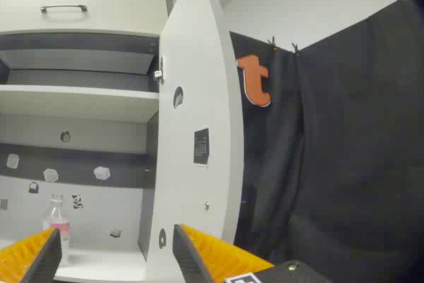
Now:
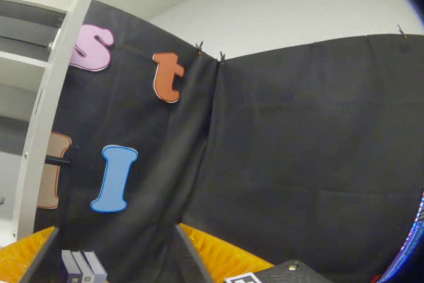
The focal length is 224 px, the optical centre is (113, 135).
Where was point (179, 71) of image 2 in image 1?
[264, 72]
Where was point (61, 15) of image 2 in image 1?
[153, 39]
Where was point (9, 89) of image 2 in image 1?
[111, 124]
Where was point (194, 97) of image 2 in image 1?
[284, 96]
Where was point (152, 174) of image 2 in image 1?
[260, 182]
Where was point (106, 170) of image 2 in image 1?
hidden
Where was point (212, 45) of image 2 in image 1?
[283, 38]
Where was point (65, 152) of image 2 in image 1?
hidden
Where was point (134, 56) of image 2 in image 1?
hidden
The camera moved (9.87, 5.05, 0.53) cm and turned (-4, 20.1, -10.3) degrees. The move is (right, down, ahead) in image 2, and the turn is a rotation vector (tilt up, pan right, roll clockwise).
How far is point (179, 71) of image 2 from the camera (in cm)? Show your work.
Match in image 1: (264, 72)
Lens distortion: too large to triangulate
Estimated depth: about 99.1 cm
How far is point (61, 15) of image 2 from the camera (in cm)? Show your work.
Match in image 1: (153, 39)
Lens distortion: too large to triangulate
Estimated depth: about 47.5 cm
